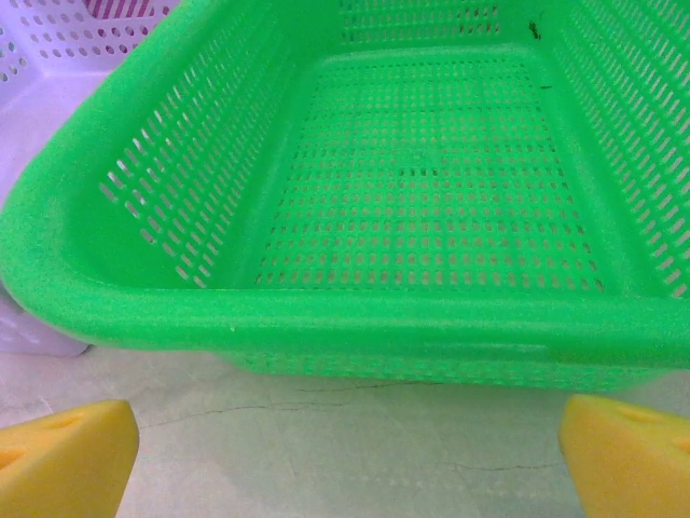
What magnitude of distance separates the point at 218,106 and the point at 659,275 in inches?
9.11

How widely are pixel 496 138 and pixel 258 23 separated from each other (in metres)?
0.183

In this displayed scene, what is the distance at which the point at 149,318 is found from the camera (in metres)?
0.097

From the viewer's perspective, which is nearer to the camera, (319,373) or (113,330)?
(113,330)

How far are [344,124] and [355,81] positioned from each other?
0.213 ft

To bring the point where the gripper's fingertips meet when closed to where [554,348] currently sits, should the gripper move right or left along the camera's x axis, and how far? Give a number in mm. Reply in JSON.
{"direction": "right", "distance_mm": 41}

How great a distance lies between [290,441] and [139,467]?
62 millimetres

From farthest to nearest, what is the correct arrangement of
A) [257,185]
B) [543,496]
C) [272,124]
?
[272,124] > [257,185] > [543,496]

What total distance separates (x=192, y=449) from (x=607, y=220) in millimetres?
223

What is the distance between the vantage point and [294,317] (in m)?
0.091

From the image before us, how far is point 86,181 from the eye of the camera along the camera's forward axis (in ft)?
0.487

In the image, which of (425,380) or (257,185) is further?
(257,185)

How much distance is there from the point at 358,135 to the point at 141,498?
243 mm

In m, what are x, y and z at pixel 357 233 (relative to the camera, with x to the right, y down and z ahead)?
(0.010, -0.015, 0.235)

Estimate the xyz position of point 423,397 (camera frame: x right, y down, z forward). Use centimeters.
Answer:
(3.4, 5.7, 17.4)

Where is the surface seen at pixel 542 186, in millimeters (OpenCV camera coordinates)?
(116, -43, 241)

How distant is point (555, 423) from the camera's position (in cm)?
16.2

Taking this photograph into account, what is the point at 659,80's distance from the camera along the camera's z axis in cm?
20.1

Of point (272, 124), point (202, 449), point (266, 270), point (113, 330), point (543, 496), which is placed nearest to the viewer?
point (113, 330)

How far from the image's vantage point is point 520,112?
29.0 cm

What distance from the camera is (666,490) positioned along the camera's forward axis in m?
0.065

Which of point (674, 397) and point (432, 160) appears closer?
point (674, 397)

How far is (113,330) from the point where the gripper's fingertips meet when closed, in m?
0.059

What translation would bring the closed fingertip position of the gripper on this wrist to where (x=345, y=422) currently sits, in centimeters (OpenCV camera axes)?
(0.1, 3.1, 7.9)

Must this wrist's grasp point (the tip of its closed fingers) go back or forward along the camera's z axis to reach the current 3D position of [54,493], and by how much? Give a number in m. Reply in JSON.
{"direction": "back", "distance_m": 0.023}

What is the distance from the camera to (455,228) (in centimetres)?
22.9

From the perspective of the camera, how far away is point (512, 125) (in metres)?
0.282
